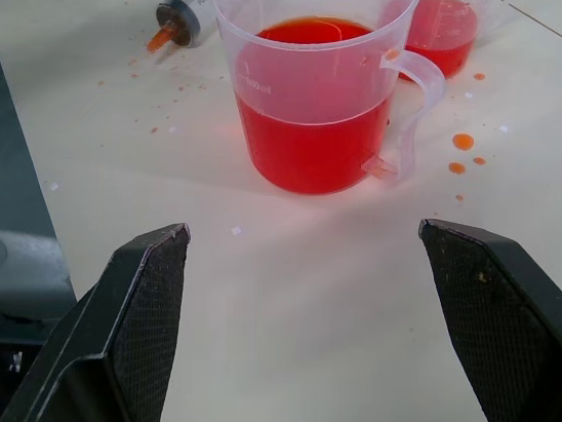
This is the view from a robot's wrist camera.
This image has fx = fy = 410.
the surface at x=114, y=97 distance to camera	0.29m
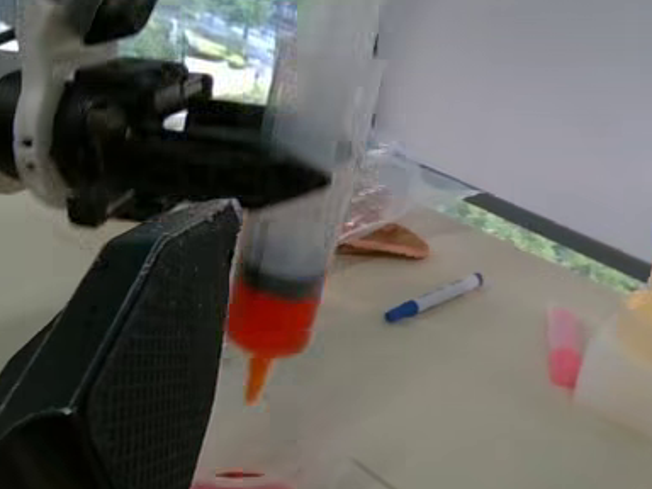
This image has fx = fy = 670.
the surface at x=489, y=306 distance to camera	0.61m
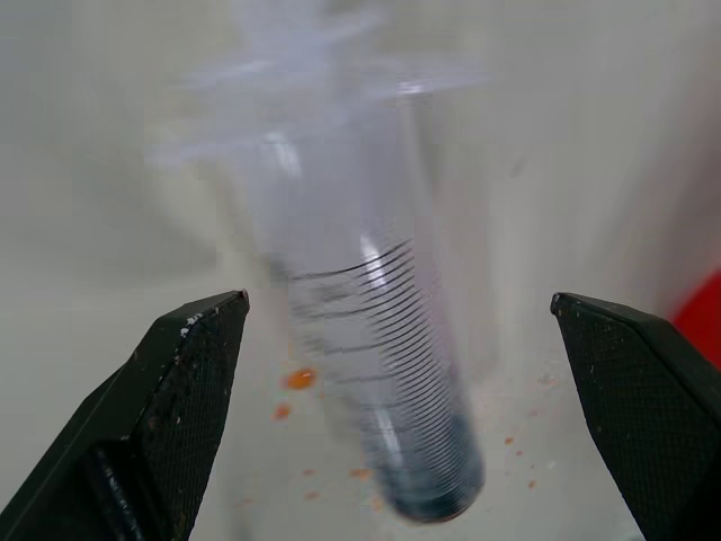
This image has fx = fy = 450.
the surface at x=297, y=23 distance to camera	0.08m
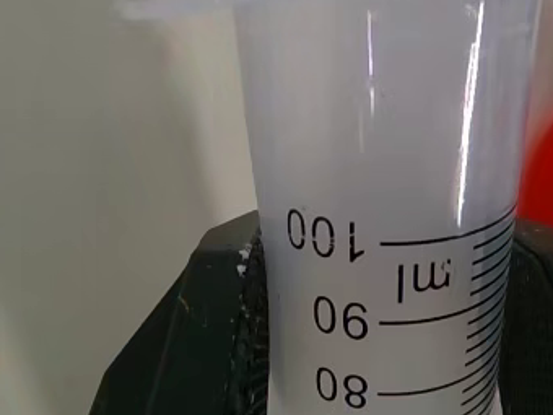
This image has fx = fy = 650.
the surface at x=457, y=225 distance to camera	0.07m
